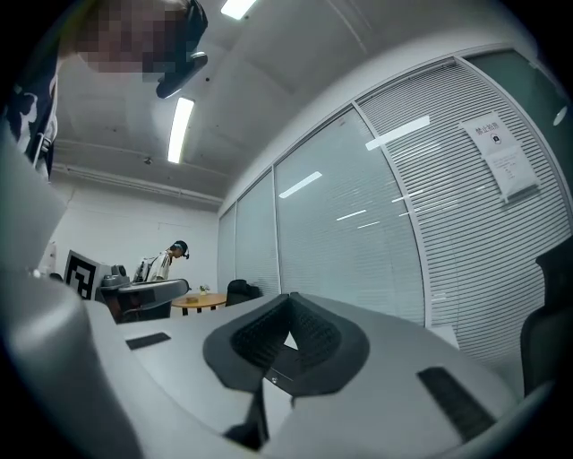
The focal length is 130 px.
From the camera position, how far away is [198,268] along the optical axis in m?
2.59

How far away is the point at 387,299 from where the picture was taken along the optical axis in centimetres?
59.7

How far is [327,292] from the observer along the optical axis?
0.88 meters

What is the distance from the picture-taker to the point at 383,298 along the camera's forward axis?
0.61m

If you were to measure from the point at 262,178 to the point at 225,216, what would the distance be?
4.946 ft

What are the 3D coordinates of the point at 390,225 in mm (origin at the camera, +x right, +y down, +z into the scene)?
(566, -13, 651)

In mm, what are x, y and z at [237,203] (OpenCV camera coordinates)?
(-923, -446, 2343)

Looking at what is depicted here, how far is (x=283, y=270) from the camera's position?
123.3 cm

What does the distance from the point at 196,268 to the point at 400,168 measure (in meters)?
3.53

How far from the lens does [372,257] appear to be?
27.64 inches

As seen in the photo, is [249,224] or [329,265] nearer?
[329,265]

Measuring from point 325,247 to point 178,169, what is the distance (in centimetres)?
382.0

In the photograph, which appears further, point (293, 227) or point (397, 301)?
point (293, 227)

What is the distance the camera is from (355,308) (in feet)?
0.25

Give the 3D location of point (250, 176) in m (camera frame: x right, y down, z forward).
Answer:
(-0.630, -0.841, 2.090)

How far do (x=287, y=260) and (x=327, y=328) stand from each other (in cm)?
116.7

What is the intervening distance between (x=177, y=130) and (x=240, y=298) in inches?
91.96

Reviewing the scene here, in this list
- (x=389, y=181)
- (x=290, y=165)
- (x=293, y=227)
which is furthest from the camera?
(x=290, y=165)

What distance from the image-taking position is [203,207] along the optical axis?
3056mm

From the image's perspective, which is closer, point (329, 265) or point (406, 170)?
point (406, 170)

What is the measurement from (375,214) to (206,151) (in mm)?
3470

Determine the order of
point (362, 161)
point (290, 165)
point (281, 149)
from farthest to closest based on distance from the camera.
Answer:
point (281, 149) → point (290, 165) → point (362, 161)

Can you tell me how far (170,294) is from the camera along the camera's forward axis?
0.481 feet
